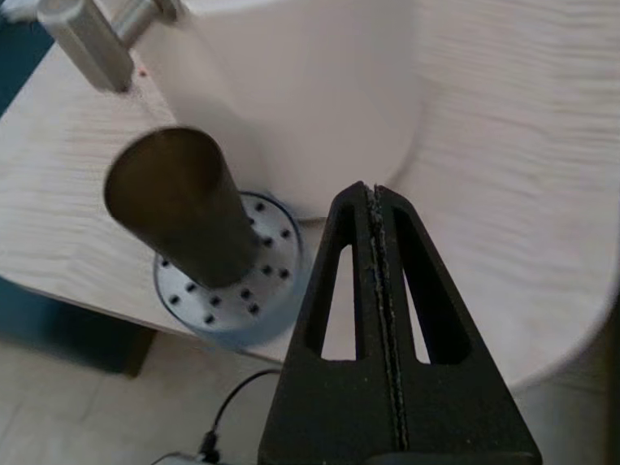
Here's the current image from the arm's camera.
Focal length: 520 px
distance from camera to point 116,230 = 49.8 centimetres
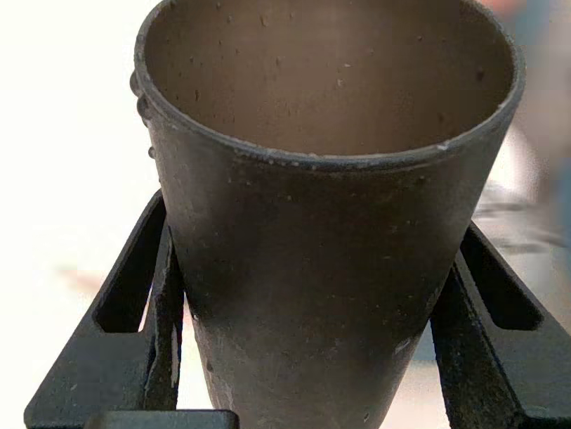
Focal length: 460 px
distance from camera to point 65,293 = 31.3 centimetres
